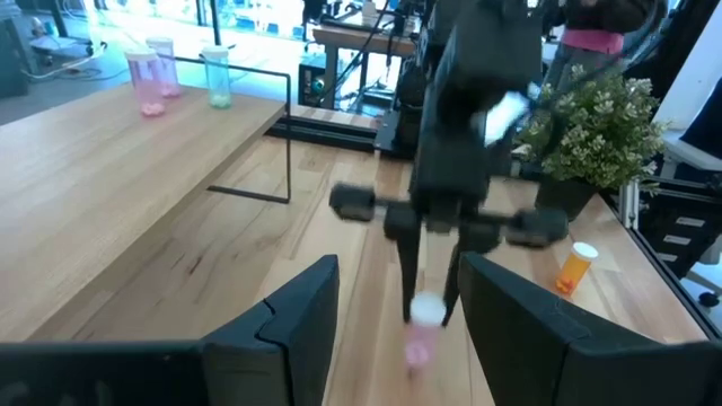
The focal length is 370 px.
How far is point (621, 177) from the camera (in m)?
0.458
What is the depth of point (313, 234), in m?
0.477
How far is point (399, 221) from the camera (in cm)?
27.8
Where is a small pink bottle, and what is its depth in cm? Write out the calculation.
Position in the image: (159, 43)
Opposite edges: (158, 37), (168, 97)
Apparent size = sqrt((168 - 158)**2 + (97 - 37)**2) = 61 px
Real size ~ 6.3 cm
Depth = focal length * real size / apparent size = 370 * 6.3 / 61 = 38.2 cm
